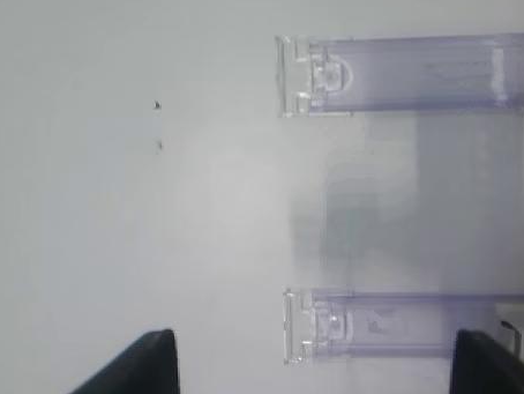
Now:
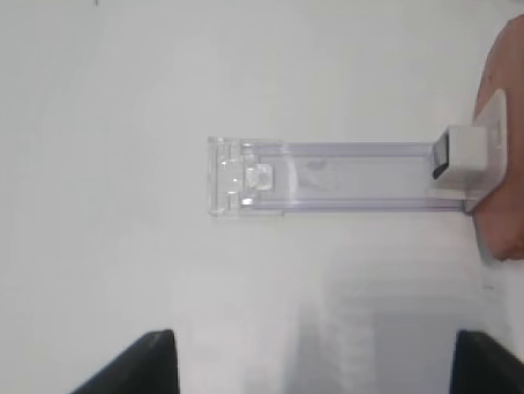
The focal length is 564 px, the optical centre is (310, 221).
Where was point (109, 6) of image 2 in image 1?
[171, 154]
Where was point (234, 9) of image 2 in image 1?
[299, 153]
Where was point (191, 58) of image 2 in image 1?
[258, 207]
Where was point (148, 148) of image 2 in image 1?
[225, 299]
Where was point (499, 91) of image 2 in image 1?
out of view
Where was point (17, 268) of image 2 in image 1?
out of view
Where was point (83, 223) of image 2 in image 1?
hidden
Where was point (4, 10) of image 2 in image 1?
[67, 161]
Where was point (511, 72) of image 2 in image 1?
out of view
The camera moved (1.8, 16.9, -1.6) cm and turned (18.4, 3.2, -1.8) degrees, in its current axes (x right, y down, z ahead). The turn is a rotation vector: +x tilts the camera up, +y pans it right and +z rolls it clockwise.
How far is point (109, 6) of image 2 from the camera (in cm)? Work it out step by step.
Match in image 1: (171, 154)
Lens distortion: small
Without the rotation = (171, 154) rotated by (-18.4, -3.2, 1.8) degrees = (134, 332)
Parallax in y = 332 − 6 = 326 px
Pixels from centre = 332 − 221 = 111 px
Depth = (focal length × move down − pixels from centre × move ahead) / parallax = (564 × 16.9 − 111 × (-1.6)) / 326 = (9531.6 − (-177.6)) / 326 = 9709.2 / 326 = 29.8 cm
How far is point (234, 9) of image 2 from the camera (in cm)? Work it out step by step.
Match in image 1: (299, 153)
Lens distortion: small
Without the rotation = (299, 153) rotated by (-18.4, -3.2, 1.8) degrees = (266, 335)
Parallax in y = 335 − 9 = 326 px
Pixels from centre = 335 − 221 = 114 px
Depth = (focal length × move down − pixels from centre × move ahead) / parallax = (564 × 16.9 − 114 × (-1.6)) / 326 = (9531.6 − (-182.4)) / 326 = 9714 / 326 = 29.8 cm
